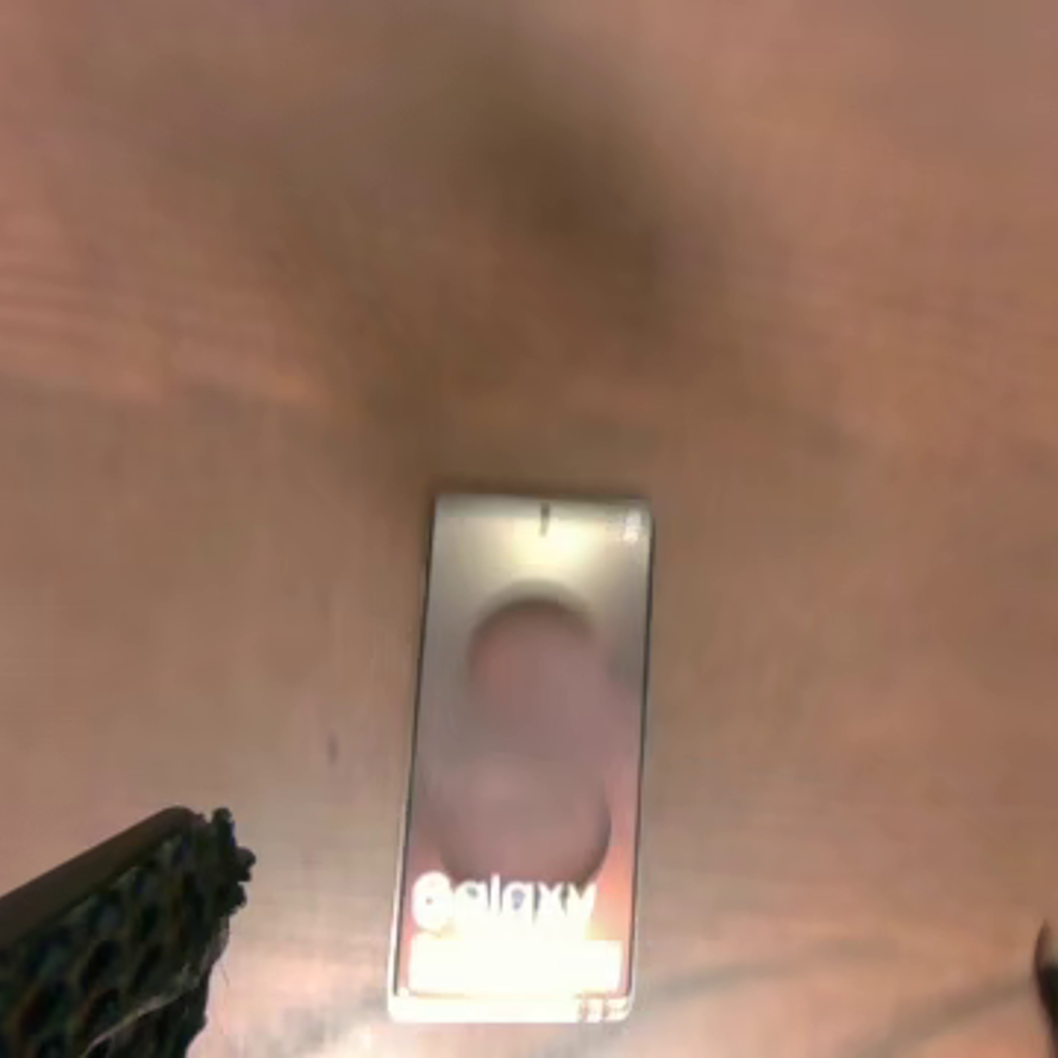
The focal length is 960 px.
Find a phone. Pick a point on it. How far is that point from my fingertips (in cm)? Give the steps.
Where the fingertips would meet: at (649, 867), depth: about 9.5 cm
Phone: at (518, 871), depth: about 30.9 cm
Forward = object depth - fingertip depth = 30.9 - 9.5 = 21.4 cm
Right of the fingertips: about -4.5 cm
Down from the fingertips: about 7.7 cm
Total distance = sqrt(forward^2 + right^2 + down^2) = sqrt(21.4^2 + (-4.5)^2 + 7.7^2) = 23.2 cm
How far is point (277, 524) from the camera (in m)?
0.317
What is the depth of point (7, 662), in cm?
29.6
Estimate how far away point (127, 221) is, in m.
0.323
